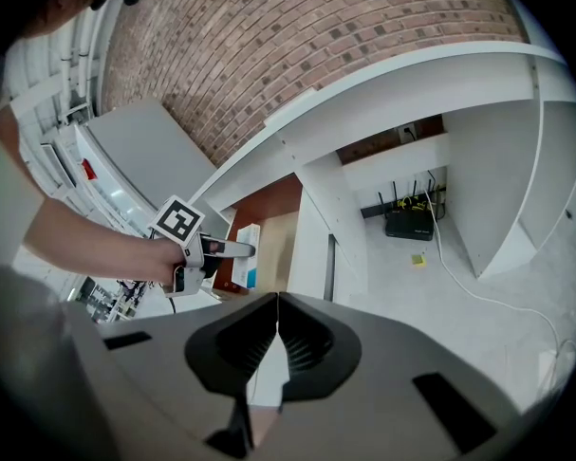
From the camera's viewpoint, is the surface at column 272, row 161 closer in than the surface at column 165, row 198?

yes

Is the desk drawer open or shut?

The desk drawer is open.

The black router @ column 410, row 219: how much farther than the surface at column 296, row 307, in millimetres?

575

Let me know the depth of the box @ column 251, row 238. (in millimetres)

290

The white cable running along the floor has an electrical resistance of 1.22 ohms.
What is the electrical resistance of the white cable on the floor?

The white cable's electrical resistance is 1.22 ohms.

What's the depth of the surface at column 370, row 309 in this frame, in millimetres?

563

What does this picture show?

A wide-angle view from a gripper camera shows a person's arm with a marked hand-held device reaching into a drawer of a white desk, with a brick wall behind and a black device with antennas on the floor below.

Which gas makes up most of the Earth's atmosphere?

Nitrogen makes up most of the Earth's atmosphere.

